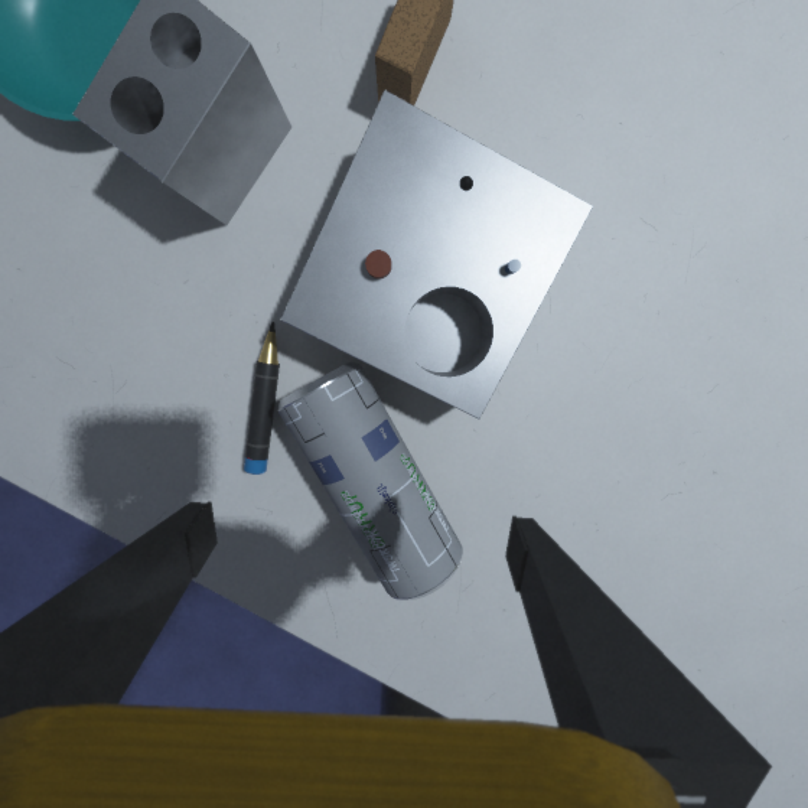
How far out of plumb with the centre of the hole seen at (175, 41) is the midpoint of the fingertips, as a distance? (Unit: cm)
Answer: 19.9 centimeters
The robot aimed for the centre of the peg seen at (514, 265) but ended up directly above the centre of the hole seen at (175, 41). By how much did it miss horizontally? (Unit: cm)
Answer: 17.0 centimeters
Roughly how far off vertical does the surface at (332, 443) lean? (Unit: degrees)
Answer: 82 degrees
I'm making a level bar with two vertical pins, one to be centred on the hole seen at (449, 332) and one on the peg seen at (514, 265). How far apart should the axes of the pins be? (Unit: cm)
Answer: 4.2 centimeters
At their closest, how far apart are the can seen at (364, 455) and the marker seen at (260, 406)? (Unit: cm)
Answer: 1.2 centimeters
